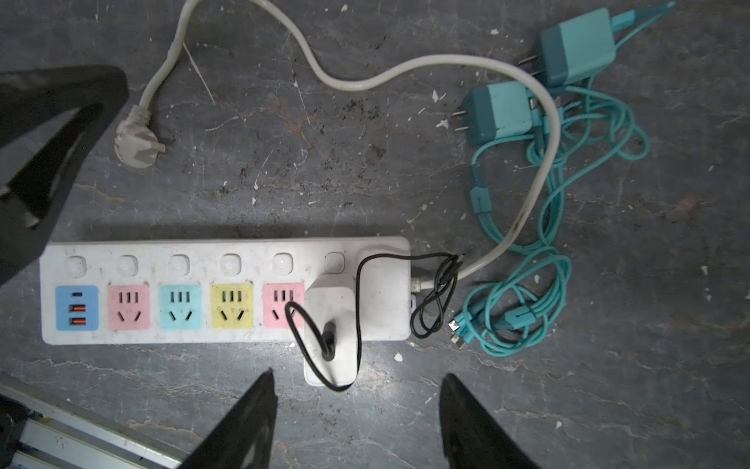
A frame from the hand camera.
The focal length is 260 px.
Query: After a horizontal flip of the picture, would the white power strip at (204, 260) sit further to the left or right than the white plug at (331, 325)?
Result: right
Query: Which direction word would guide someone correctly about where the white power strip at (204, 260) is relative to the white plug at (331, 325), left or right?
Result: left
